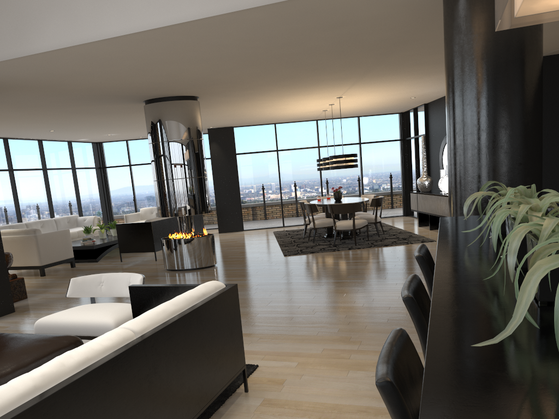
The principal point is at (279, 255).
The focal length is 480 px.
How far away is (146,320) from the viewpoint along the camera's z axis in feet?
7.57

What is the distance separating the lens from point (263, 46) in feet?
16.3

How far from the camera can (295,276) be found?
6.69 m

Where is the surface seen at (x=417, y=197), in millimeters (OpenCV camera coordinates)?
(3029, -1279, 10546)

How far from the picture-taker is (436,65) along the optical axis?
6.77 metres

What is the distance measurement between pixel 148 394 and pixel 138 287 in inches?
49.9

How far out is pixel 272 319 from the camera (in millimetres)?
4816

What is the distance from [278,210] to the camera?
12960 millimetres

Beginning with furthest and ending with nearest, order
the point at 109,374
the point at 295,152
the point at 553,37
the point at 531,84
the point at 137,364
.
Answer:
the point at 295,152
the point at 553,37
the point at 531,84
the point at 137,364
the point at 109,374

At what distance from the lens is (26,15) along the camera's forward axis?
4.50 m

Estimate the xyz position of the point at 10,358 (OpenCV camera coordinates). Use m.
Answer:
(-1.63, 0.62, 2.92)

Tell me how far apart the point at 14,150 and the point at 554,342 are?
12.3 meters

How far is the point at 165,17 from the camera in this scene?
13.3 ft

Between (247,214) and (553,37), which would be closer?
(553,37)

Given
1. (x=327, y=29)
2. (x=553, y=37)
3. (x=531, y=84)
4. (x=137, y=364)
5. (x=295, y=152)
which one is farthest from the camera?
(x=295, y=152)

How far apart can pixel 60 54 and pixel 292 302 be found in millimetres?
3421

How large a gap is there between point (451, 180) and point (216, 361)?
2.43 m

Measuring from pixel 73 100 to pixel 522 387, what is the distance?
7.57 meters

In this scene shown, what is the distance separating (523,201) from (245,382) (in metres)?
2.23

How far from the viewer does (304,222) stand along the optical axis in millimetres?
10422

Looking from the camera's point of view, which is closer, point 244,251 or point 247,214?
point 244,251

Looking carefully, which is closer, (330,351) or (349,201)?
(330,351)

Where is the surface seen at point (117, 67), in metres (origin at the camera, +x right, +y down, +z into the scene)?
(-1.80, -2.09, 5.35)
